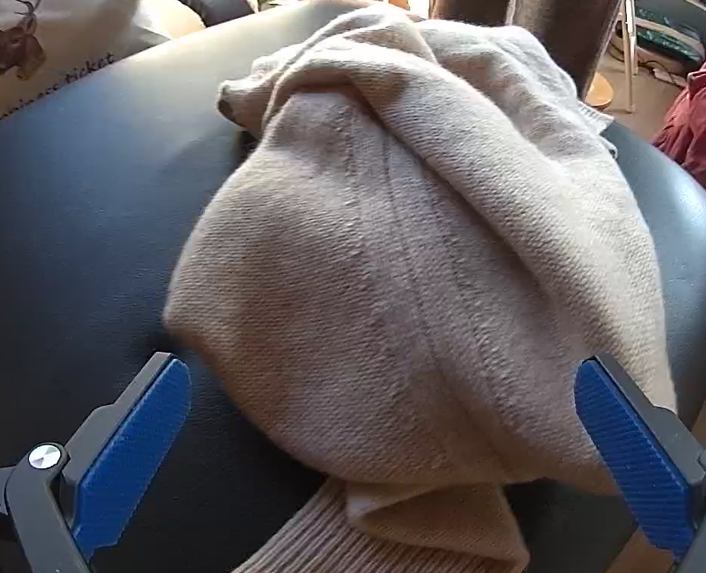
Prompt: Can you tell me which is farther away, pixel [393, 485] or pixel [586, 482]?
Response: Pixel [393, 485]

Prompt: How much more remote from the camera is pixel [677, 368] than pixel [434, 141]?
Response: 3.9 cm

Prompt: Along the camera's depth axis, how much farther is pixel [202, 293] than pixel [453, 468]?
Response: 3.5 cm

Prompt: What is the direct line distance between the crumpled beige knitted sweater at pixel [418, 264] and pixel [393, 485]?
Response: 8.1 cm

Prompt: how far apart pixel [202, 293] and pixel [453, 468]
Response: 11.6 cm

Prompt: depth of the crumpled beige knitted sweater at pixel [418, 264]
Response: 15.8 cm

Prompt: What is the depth value of pixel [190, 326]?
Response: 18.0 cm

